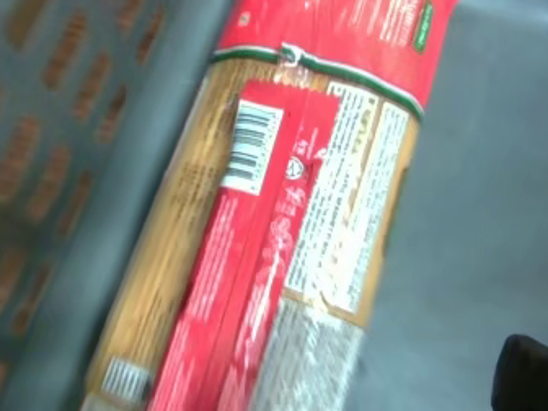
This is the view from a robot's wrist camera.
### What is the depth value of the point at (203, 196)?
It's roughly 181 mm from the lens.

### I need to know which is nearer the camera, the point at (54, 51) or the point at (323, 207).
The point at (54, 51) is the nearer one.

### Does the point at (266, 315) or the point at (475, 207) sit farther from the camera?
The point at (475, 207) lies farther out.

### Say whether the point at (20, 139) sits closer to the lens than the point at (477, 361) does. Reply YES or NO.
NO

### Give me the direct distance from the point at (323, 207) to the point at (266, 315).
40 mm or so.

